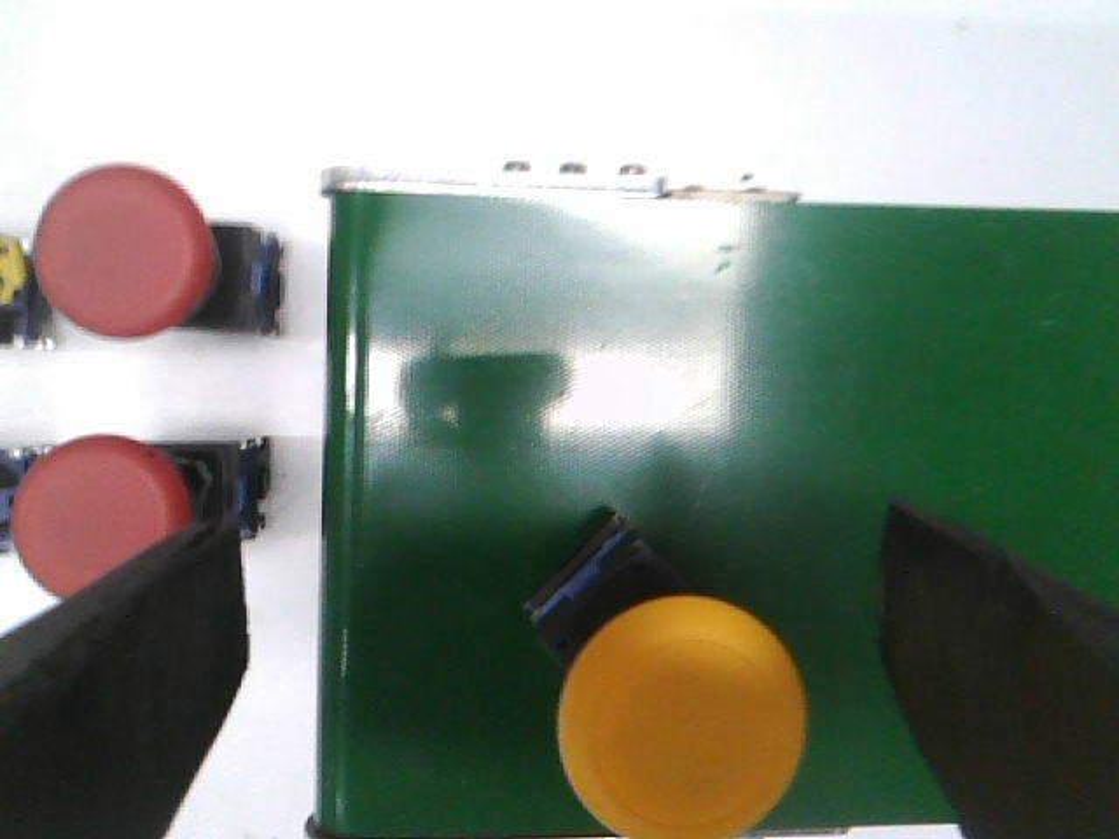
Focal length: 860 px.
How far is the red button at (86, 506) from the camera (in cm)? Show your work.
True span ~ 3.7 cm
Opposite edges: (17, 549), (166, 458)
Apparent span = sqrt((166 - 17)**2 + (549 - 458)**2) = 175 px
Distance from the camera = focal length * true span / apparent span = 860 * 3.7 / 175 = 18.2 cm
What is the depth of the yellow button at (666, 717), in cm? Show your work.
True span ~ 4.0 cm
Opposite edges: (558, 717), (805, 717)
Apparent span = 805 - 558 = 247 px
Distance from the camera = focal length * true span / apparent span = 860 * 4.0 / 247 = 13.9 cm
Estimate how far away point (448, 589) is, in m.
0.199
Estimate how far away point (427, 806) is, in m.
0.198
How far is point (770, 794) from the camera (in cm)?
13.7
